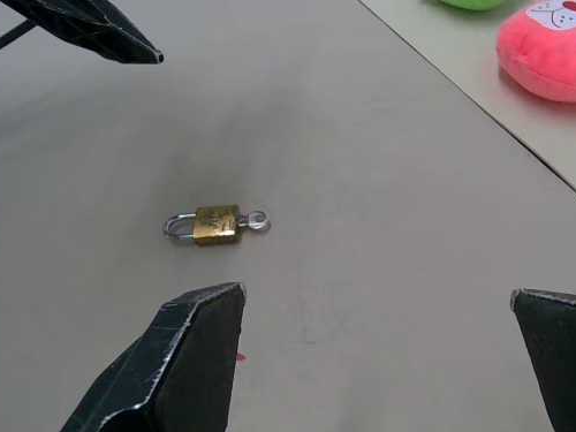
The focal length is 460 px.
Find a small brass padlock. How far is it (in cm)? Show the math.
Position in the image: (218, 224)
Opposite edges: (163, 230), (269, 220)
Apparent size = √((269 − 163)² + (230 − 220)²) = 106 px
Real size ≈ 5.9 cm
Distance from the camera = focal length × real size ÷ apparent size = 460 × 5.9 ÷ 106 = 25.6 cm
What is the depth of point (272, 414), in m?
0.193
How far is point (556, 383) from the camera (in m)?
0.085
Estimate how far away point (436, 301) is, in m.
0.228
